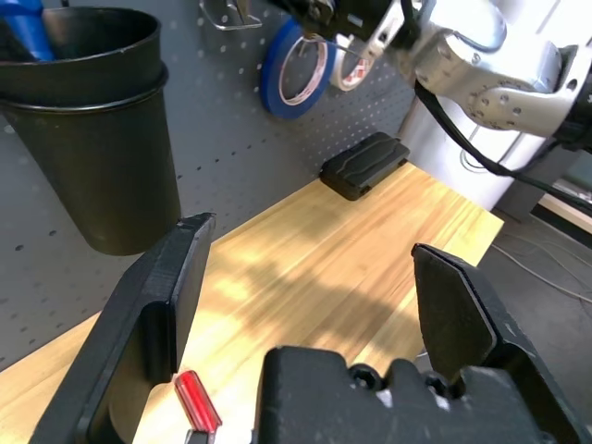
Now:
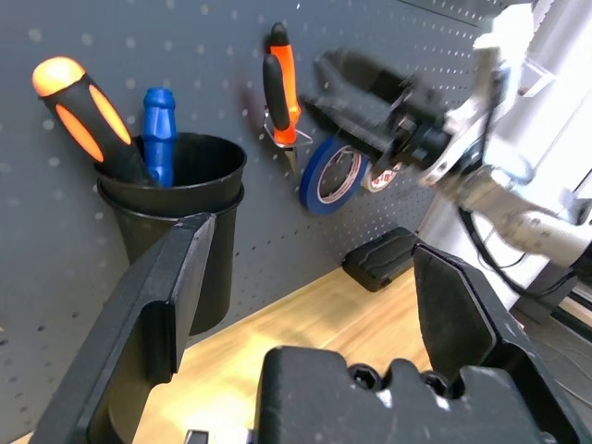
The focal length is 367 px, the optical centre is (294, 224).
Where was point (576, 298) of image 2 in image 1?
[555, 193]
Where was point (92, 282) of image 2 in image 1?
[25, 210]
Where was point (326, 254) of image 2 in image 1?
[299, 166]
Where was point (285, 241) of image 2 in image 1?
[251, 152]
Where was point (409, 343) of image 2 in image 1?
[390, 248]
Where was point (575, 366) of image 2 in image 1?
[551, 258]
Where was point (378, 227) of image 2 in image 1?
[355, 132]
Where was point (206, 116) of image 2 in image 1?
out of view
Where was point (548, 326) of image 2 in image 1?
[527, 223]
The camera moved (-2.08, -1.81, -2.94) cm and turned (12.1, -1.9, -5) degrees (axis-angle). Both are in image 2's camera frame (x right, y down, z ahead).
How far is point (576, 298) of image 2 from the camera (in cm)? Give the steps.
In image 1: (555, 193)
Lens distortion: small
Without the rotation = (555, 193) rotated by (-12.1, 1.9, 5) degrees = (575, 295)
Parallax in y = 295 - 298 = -3 px, too small to triangulate
Depth ≈ 174.6 cm
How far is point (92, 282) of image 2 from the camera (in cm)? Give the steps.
In image 1: (25, 210)
Lens distortion: small
Without the rotation = (25, 210) rotated by (-12.1, 1.9, 5) degrees = (40, 265)
Parallax in x = 40 - 92 = -52 px
Pixels from centre = 40 - 294 = -254 px
Depth = (focal length * move right - pixels from centre * move ahead) / parallax = (367 * (-2.08) - (-254) * (-2.94)) / (-52) = (-763.36 - 746.76) / (-52) = -1510.12 / (-52) = 29.0 cm
